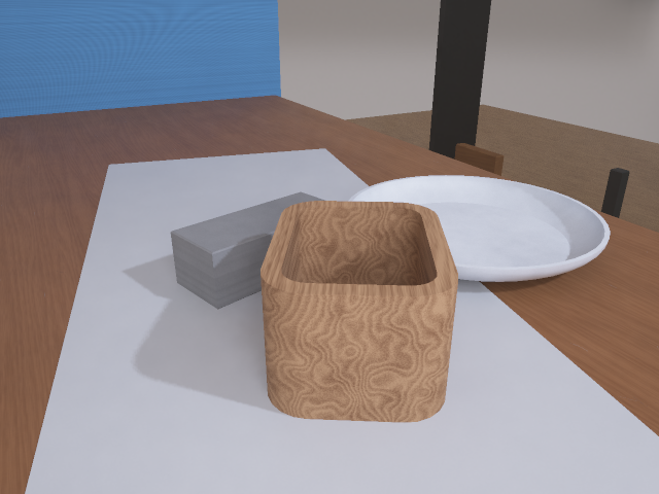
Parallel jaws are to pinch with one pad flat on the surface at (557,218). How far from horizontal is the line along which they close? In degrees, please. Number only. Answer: 60
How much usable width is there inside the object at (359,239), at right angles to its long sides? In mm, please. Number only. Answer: 66
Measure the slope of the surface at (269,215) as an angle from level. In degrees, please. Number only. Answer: 0
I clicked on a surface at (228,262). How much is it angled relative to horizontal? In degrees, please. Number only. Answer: 90
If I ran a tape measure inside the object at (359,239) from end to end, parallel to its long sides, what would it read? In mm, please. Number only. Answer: 90
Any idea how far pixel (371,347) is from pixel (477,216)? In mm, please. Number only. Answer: 264
